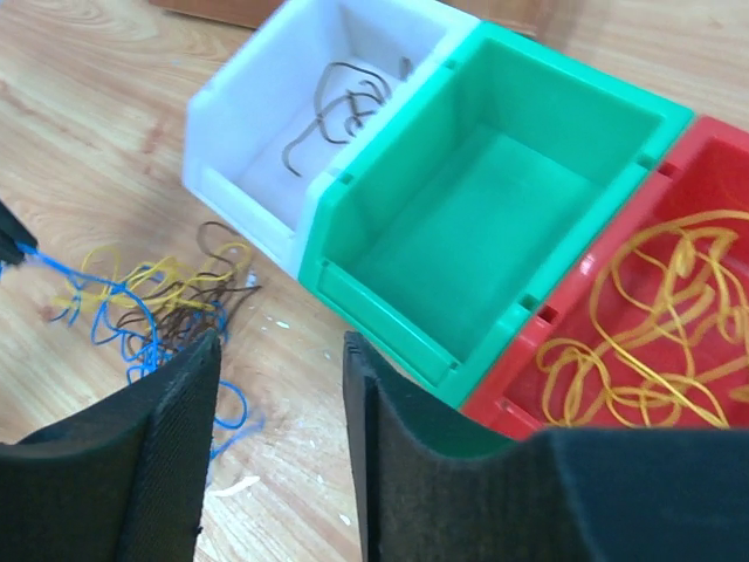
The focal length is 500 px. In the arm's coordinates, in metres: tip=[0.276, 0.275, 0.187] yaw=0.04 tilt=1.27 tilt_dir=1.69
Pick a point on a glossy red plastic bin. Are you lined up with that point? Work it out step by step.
Glossy red plastic bin: pixel (726, 170)
Spot straight below the gripper: (369, 418)
Offset right in the image ~ 0.185 m
Offset up in the image ~ 0.098 m
Image right, in the arm's axes = (cos(yaw), sin(yaw)) = (cos(0.04), sin(0.04)) = (0.999, 0.040)
Image up, in the arm's axes = (-sin(yaw), cos(yaw)) = (-0.040, 0.999)
Move = offset right * image right + offset up * image up = 0.185 * (0.999, 0.040) + 0.098 * (-0.040, 0.999) = (0.181, 0.105) m
Goal = tip + move = (0.276, 0.275) + (0.181, 0.105) = (0.457, 0.380) m
Length of the move = sqrt(0.181**2 + 0.105**2) = 0.209 m
Lined up (within 0.02 m)? 0.209 >= 0.02, so no
